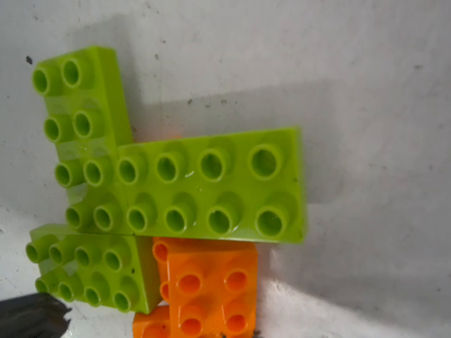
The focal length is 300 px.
Planning a pinch grasp: is the lime-green lego brick at pixel column 98, row 269 narrower than the 1.4 centimeters finger gap?
no
What's the distance to the lime-green lego brick at pixel column 98, row 269 from the camera position? In cm, please.
approx. 12.2 centimeters
What is the distance between the camera and the green brick at pixel column 77, row 80? In cm, please.
approx. 10.2 centimeters
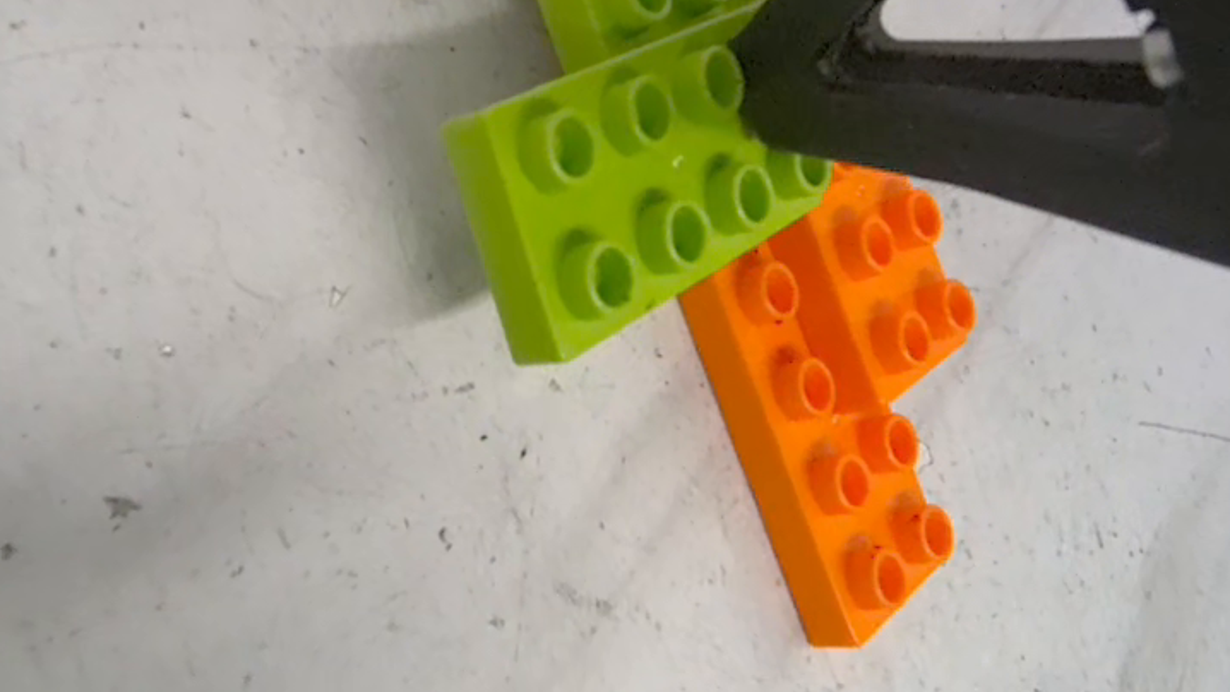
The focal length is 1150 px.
What's the distance to the angled lime-green brick at pixel column 617, row 175 from the camera position? In cm, please.
approx. 15.3 centimeters
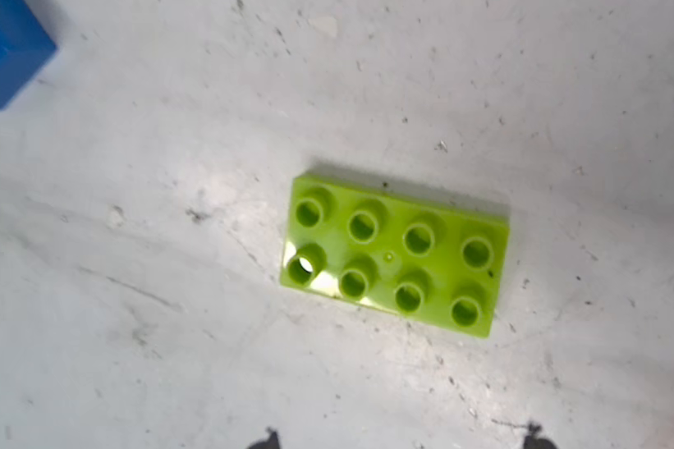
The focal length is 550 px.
What's the distance to the lime-green lego brick at pixel column 380, row 250 from the camera position? In cm, please.
approx. 15.5 centimeters
